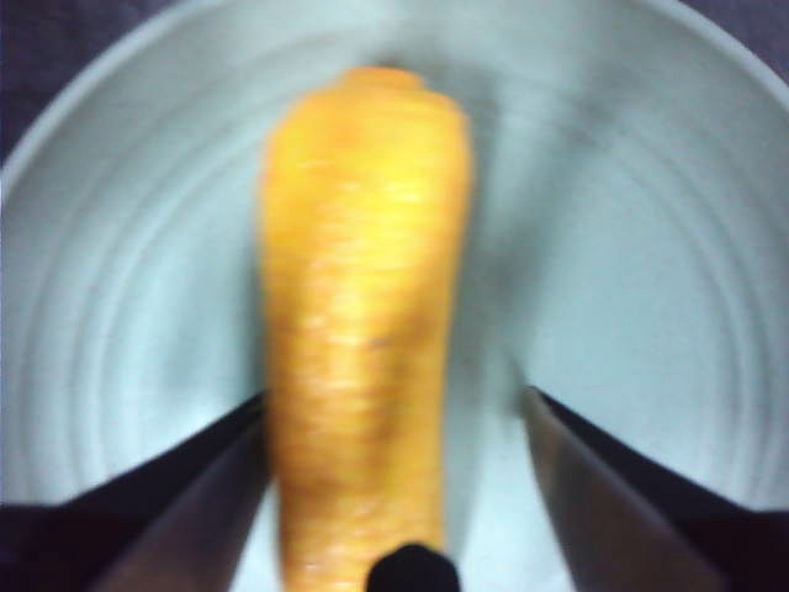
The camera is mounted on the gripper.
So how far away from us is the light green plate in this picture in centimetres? 13.3 cm
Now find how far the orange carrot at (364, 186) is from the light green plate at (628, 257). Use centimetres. 7.2 cm
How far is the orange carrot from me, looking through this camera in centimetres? 9.4 cm
